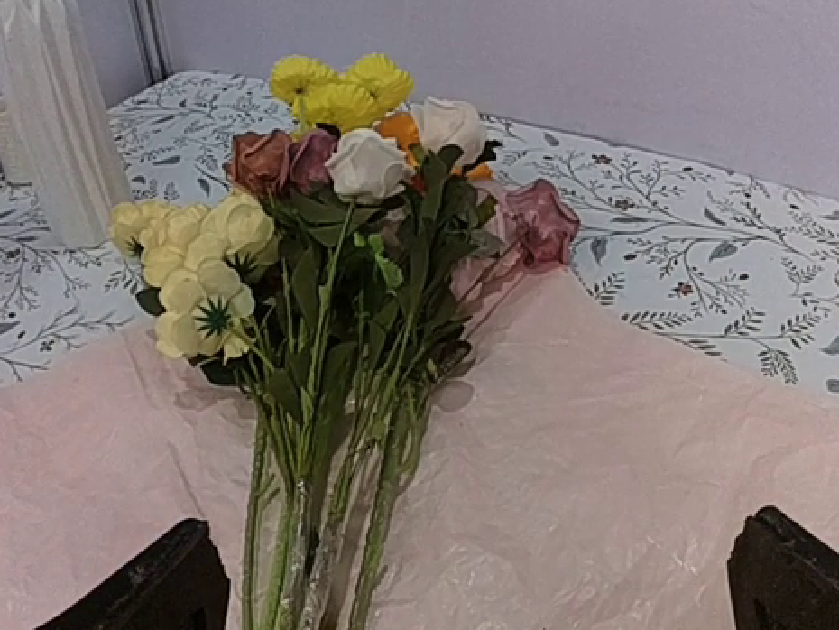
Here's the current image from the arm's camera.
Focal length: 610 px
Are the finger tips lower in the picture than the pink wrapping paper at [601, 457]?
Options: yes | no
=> yes
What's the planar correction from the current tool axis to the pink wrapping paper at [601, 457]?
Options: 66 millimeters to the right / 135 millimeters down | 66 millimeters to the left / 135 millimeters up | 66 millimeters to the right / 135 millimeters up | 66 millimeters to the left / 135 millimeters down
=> 66 millimeters to the right / 135 millimeters down
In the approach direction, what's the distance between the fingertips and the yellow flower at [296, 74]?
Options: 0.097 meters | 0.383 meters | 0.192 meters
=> 0.383 meters
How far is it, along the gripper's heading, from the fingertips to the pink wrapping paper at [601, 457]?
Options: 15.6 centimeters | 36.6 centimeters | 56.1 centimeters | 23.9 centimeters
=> 15.6 centimeters
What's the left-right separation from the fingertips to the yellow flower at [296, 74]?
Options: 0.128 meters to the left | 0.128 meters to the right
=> 0.128 meters to the left
